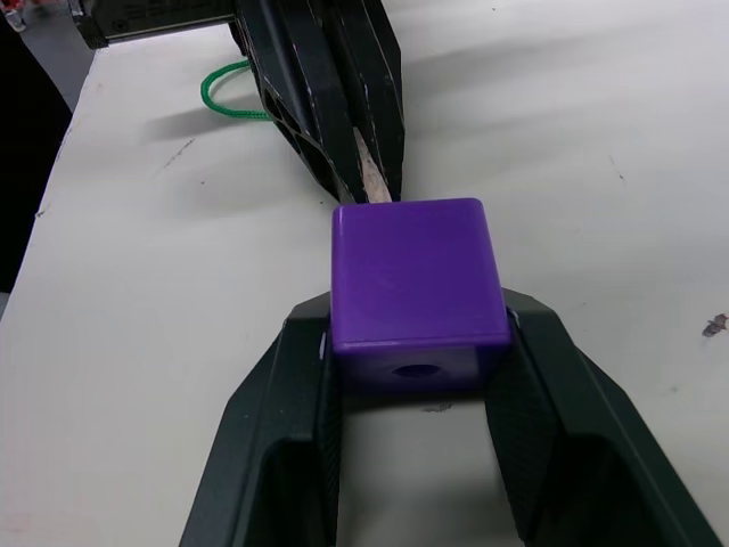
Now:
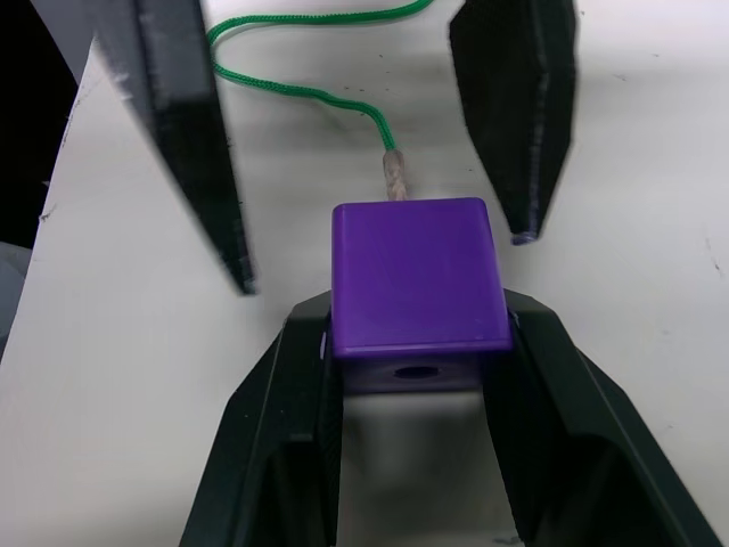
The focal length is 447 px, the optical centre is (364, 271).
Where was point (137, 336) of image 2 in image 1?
[137, 326]
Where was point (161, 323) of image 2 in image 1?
[157, 312]
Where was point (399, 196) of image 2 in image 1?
moved
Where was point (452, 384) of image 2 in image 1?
on the gripper
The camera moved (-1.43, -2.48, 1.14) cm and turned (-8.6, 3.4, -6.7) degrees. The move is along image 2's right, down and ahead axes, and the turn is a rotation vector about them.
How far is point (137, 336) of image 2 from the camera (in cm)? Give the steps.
Match in image 1: (137, 326)
Lens distortion: small
Corrected for the turn = (137, 326) rotated by (8.6, -3.4, 6.7) degrees = (102, 230)
Disparity in y = 230 - 336 = -106 px
Pixels from centre = 230 - 271 = -41 px
Depth = (focal length · move down - pixels from centre · move ahead) / disparity = (447 · (-2.48) - (-41) · 1.14) / (-106) = (-1108.56 - (-46.74)) / (-106) = -1061.82 / (-106) = 10.0 cm
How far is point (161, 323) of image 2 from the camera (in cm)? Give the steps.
Match in image 1: (157, 312)
Lens distortion: small
Corrected for the turn = (157, 312) rotated by (8.6, -3.4, 6.7) degrees = (124, 218)
Disparity in y = 218 - 323 = -105 px
Pixels from centre = 218 - 271 = -53 px
Depth = (focal length · move down - pixels from centre · move ahead) / disparity = (447 · (-2.48) - (-53) · 1.14) / (-105) = (-1108.56 - (-60.42)) / (-105) = -1048.14 / (-105) = 10.0 cm
